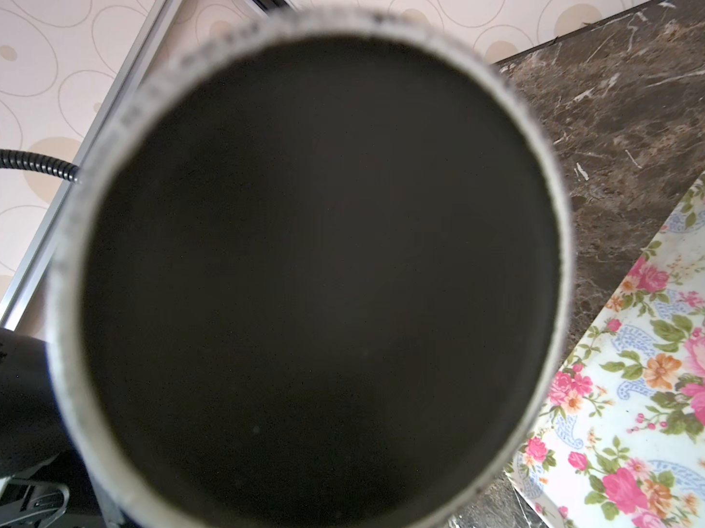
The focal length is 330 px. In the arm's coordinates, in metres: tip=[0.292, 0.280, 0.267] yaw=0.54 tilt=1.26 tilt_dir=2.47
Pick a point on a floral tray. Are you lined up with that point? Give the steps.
Floral tray: at (641, 486)
Spot straight below the gripper: (609, 510)
Gap right in the image ≈ 0.025 m
Gap up in the image ≈ 0.012 m
Image right, in the arm's axes = (cos(yaw), sin(yaw)) = (cos(0.54), sin(0.54)) = (0.858, 0.514)
Image up, in the arm's axes = (-sin(yaw), cos(yaw)) = (-0.514, 0.858)
Move = gap right × image right + gap up × image up = 0.025 × (0.858, 0.514) + 0.012 × (-0.514, 0.858) = (0.015, 0.023) m
Goal = tip + move = (0.292, 0.280) + (0.015, 0.023) = (0.307, 0.303) m
Distance to move = √(0.015² + 0.023²) = 0.027 m
Lined up (within 0.02 m)? 0.027 ≥ 0.02, so no
